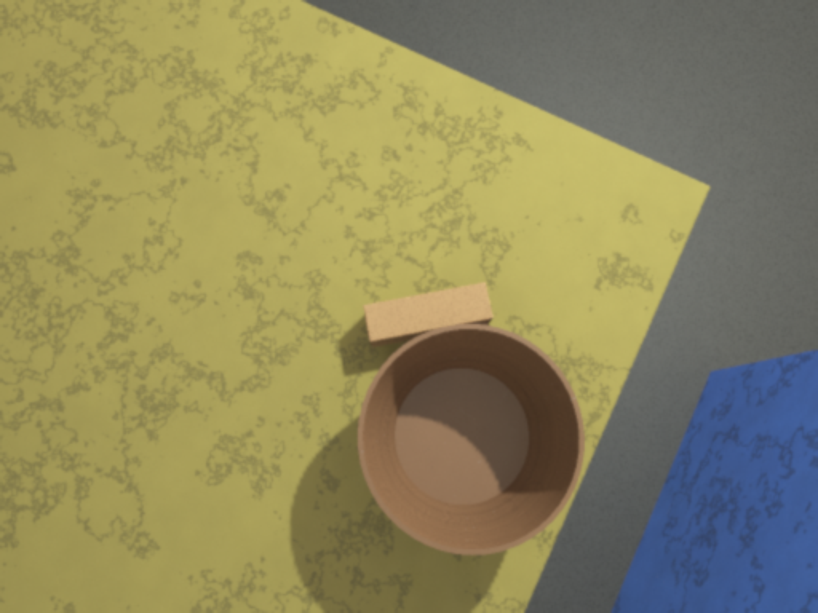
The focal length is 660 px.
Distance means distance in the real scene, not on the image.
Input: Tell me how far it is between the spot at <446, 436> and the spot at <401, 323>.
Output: approximately 117 millimetres
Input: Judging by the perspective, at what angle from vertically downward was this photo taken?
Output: approximately 11 deg
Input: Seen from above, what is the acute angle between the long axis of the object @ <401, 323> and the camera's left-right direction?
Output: approximately 11 deg
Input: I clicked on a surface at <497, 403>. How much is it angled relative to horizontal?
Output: approximately 0 deg
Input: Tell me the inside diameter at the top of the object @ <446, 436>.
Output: approximately 174 millimetres
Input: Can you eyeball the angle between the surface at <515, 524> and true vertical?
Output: approximately 12 deg
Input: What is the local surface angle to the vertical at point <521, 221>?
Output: approximately 90 deg
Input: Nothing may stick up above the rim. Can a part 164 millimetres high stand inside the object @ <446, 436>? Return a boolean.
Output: false
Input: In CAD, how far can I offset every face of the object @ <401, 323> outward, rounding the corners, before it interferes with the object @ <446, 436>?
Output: approximately 18 millimetres
